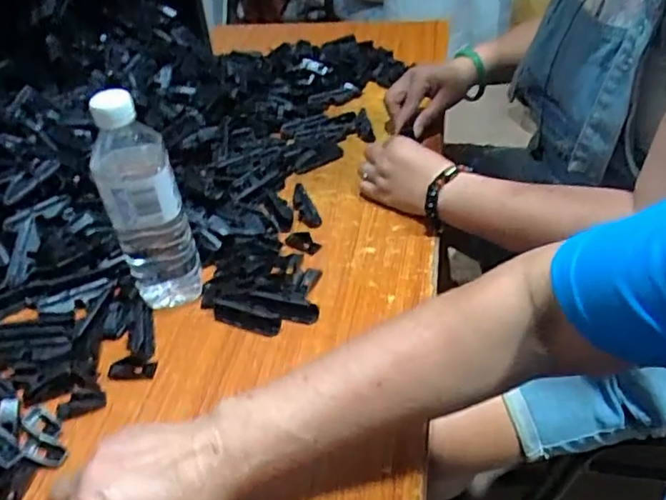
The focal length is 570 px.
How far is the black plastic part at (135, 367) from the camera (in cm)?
50.5
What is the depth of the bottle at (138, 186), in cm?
52.2
